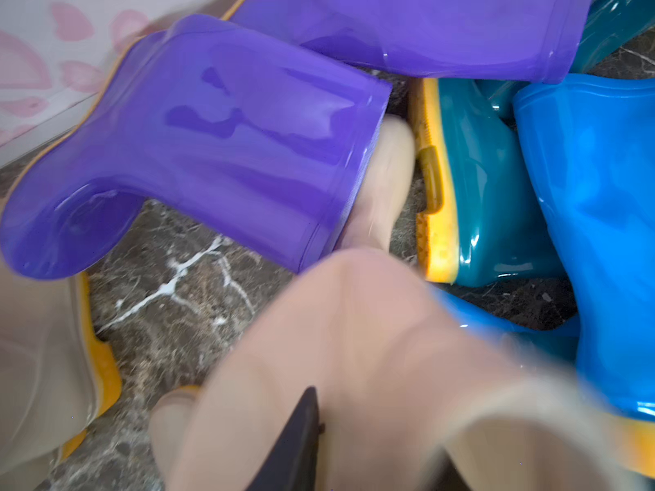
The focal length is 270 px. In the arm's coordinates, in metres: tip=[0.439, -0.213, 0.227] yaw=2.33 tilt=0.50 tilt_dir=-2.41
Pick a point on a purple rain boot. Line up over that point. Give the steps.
Purple rain boot: at (231, 125)
Spot straight below the gripper: (354, 299)
Offset right in the image: about -0.099 m
Offset up in the image: about 0.143 m
Image right, in the arm's axes = (cos(yaw), sin(yaw)) = (cos(2.33), sin(2.33)) = (-0.688, 0.725)
Image up, in the arm's axes = (-sin(yaw), cos(yaw)) = (-0.725, -0.688)
Move = offset right * image right + offset up * image up = -0.099 * (-0.688, 0.725) + 0.143 * (-0.725, -0.688) = (-0.036, -0.170) m
Goal = tip + move = (0.439, -0.213) + (-0.036, -0.170) = (0.403, -0.383) m
Distance to move = sqrt((-0.036)^2 + (-0.170)^2) = 0.174 m
Lined up to begin with (within 0.02 m)? 0.174 >= 0.02, so no
